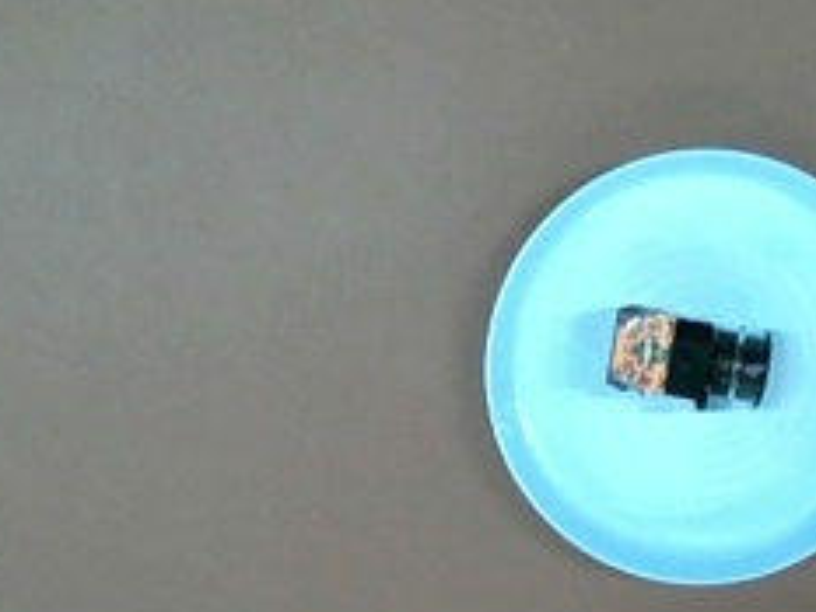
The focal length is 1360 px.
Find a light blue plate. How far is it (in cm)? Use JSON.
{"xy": [681, 494], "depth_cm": 60.3}
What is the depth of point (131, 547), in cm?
61.1
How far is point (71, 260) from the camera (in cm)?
58.8
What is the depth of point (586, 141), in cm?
58.0
